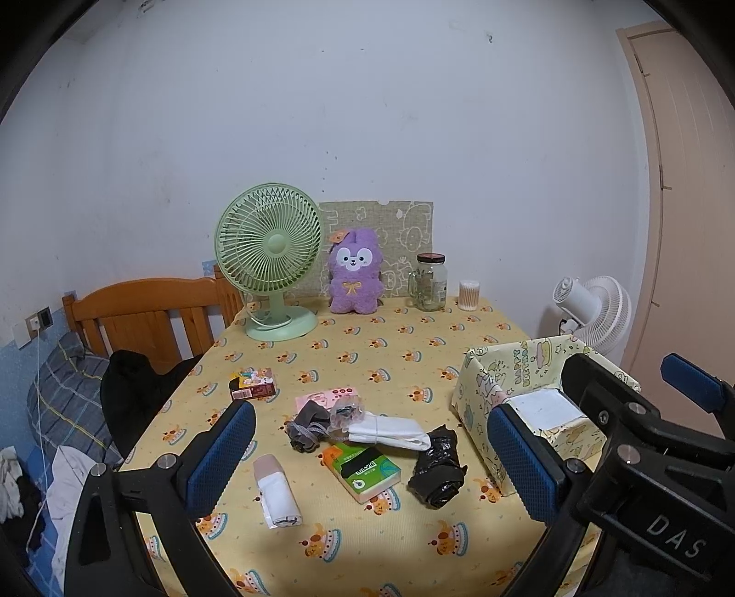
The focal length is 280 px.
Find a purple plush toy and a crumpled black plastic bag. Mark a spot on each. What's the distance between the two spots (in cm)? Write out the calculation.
Purple plush toy: pixel (355, 272), depth ~ 70.0 cm
Crumpled black plastic bag: pixel (438, 472), depth ~ 23.8 cm
Gap across the image ~ 28.5 cm
Depth gap = 70.0 - 23.8 = 46.2 cm
Distance = sqrt(gap across the image**2 + depth gap**2) = sqrt(28.5**2 + 46.2**2) = 54.3 cm
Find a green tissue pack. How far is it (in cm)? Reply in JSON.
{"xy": [362, 471], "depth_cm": 26.1}
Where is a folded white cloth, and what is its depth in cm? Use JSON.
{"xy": [389, 432], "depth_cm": 28.1}
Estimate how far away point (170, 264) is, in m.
0.734
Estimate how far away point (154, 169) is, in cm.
60.8
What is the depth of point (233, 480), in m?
0.263
